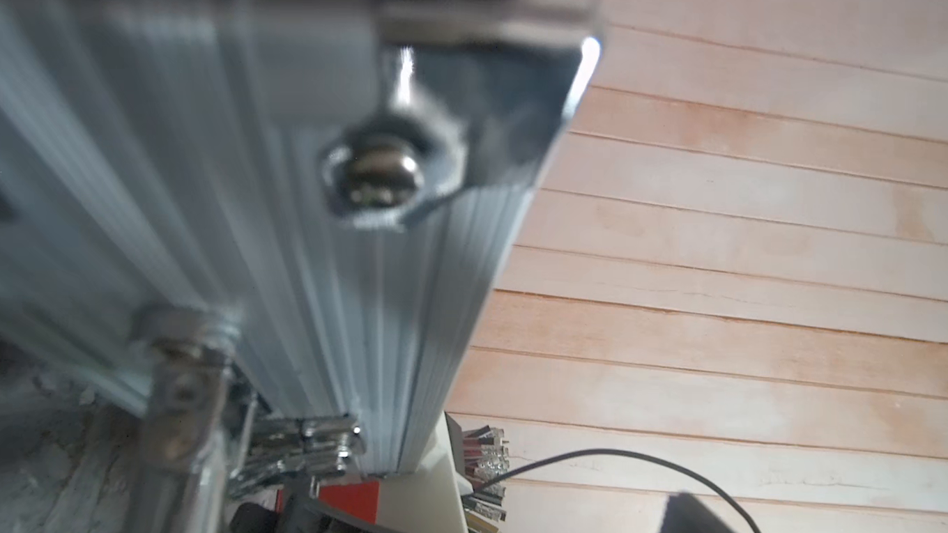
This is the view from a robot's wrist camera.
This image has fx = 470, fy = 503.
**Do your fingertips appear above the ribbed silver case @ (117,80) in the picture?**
no

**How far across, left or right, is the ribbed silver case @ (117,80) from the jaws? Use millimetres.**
25 millimetres to the left

